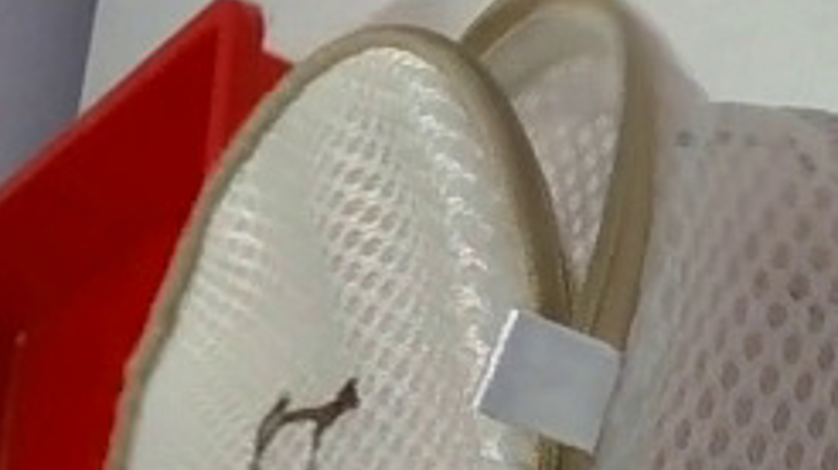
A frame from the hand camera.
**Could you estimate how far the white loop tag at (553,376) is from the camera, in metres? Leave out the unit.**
0.144

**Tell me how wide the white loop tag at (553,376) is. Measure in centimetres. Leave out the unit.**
1.3

